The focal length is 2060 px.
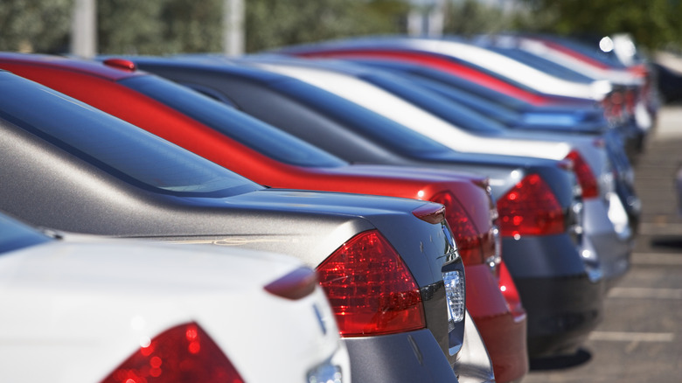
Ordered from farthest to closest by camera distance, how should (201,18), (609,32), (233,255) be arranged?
(609,32), (201,18), (233,255)

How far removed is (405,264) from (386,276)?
0.09 meters

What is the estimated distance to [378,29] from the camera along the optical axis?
69751mm

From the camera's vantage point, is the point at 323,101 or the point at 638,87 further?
the point at 638,87

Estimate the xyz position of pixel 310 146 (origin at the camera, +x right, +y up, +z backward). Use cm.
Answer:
(-13, 19, -875)

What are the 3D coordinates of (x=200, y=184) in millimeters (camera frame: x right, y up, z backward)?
(-443, 23, -6497)

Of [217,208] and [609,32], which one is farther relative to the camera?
[609,32]

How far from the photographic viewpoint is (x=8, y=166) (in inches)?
226

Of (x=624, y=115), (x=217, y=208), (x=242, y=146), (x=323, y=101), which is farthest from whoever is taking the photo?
(x=624, y=115)

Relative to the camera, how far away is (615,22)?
66991 mm

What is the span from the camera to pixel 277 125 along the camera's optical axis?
9916 mm

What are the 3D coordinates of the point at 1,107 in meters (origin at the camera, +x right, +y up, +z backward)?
(-1.01, 0.25, -6.14)

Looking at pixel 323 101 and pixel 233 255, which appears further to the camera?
pixel 323 101

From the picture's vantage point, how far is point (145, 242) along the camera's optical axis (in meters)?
4.68

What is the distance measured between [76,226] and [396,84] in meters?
7.60

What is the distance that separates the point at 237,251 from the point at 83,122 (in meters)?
1.97

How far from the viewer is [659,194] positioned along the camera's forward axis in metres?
27.6

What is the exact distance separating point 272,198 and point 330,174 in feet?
5.37

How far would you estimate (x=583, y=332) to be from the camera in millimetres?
10207

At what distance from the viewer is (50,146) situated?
5.82 metres

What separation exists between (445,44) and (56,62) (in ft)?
49.5

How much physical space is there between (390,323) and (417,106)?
7107 mm

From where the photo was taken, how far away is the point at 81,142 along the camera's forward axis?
614 cm
